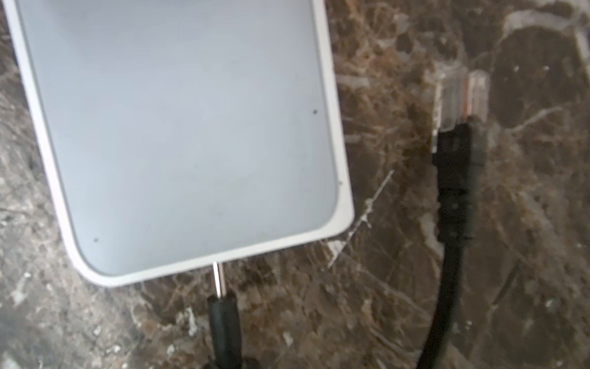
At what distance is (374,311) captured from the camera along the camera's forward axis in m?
0.119

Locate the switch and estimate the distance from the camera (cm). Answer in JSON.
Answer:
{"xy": [181, 108], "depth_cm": 8.2}

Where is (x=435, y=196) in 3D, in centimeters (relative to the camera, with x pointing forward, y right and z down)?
(12.0, 4.3, 0.4)

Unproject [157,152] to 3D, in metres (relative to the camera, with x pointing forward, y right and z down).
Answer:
(0.081, -0.034, -0.007)

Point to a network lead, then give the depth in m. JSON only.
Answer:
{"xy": [451, 178], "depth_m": 0.105}

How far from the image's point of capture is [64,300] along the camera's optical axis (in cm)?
9.2

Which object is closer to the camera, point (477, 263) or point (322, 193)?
point (322, 193)

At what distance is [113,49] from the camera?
82mm

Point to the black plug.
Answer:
(224, 320)

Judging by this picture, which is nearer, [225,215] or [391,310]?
[225,215]

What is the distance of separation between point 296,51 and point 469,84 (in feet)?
0.190

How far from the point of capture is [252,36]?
84mm

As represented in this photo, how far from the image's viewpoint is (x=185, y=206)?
8.1 centimetres

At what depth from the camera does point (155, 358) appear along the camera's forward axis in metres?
0.101

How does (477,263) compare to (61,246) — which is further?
(477,263)

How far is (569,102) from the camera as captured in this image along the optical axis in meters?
0.129

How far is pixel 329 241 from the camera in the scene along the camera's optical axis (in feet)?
0.368

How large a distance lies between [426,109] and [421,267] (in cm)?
4.7

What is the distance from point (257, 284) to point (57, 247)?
6.1cm

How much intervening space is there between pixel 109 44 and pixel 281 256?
7.5cm

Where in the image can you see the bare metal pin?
(218,279)
